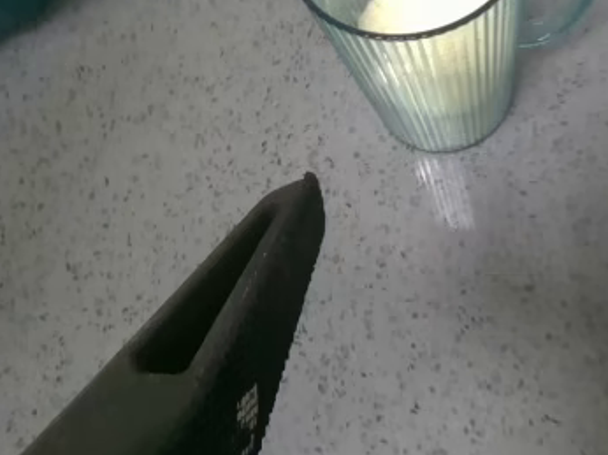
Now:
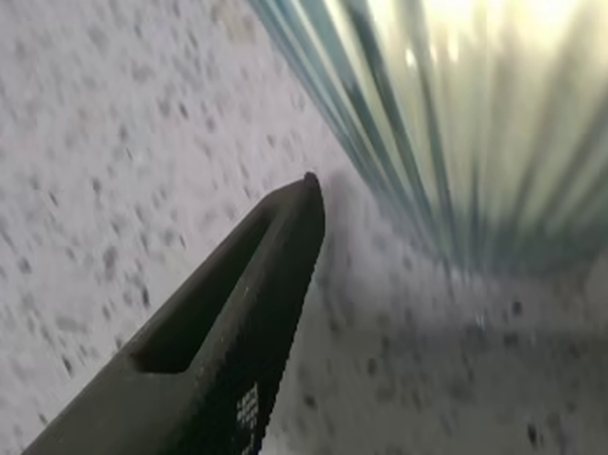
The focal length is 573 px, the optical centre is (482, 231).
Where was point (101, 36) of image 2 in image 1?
[257, 44]
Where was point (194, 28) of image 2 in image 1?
[300, 40]
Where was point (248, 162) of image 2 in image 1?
[324, 102]
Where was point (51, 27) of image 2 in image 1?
[235, 41]
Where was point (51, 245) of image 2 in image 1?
[240, 138]
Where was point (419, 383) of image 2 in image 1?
[396, 197]
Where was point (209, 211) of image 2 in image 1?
[307, 124]
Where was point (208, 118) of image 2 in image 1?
[306, 82]
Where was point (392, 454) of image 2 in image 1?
[383, 225]
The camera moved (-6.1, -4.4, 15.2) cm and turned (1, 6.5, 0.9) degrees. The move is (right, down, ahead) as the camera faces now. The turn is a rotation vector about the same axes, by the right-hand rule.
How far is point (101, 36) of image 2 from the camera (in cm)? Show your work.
In image 1: (257, 44)
Lens distortion: too large to triangulate
Depth by eye ~ 14.8 cm
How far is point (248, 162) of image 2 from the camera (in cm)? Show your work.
In image 1: (324, 102)
Lens distortion: small
Corrected for the turn = (324, 102) rotated by (-1, -6.5, -0.9) degrees = (250, 111)
Disparity in y = 111 - 162 = -51 px
Pixels from centre = 111 - 231 = -120 px
Depth = (focal length * move down - pixels from centre * move ahead) / disparity = (573 * (-4.4) - (-120) * 15.2) / (-51) = (-2521.2 - (-1824)) / (-51) = -697.2 / (-51) = 13.7 cm
